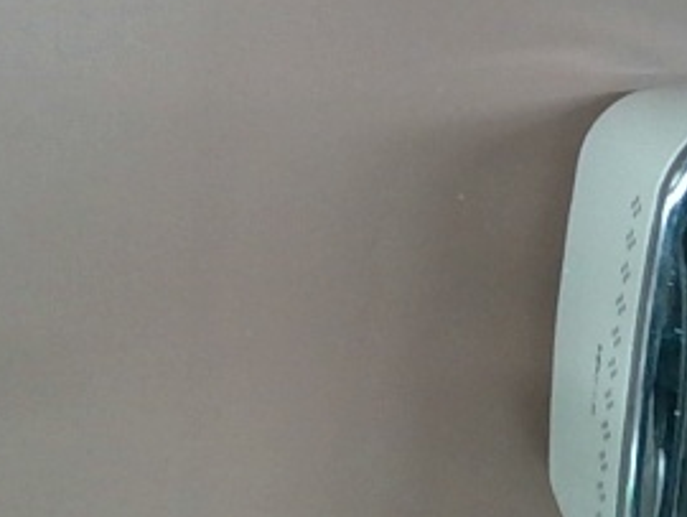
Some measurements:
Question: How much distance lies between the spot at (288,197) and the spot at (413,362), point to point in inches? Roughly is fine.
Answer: roughly 5 inches

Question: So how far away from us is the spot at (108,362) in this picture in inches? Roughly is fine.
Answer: roughly 22 inches

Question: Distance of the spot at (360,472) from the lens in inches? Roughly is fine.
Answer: roughly 22 inches

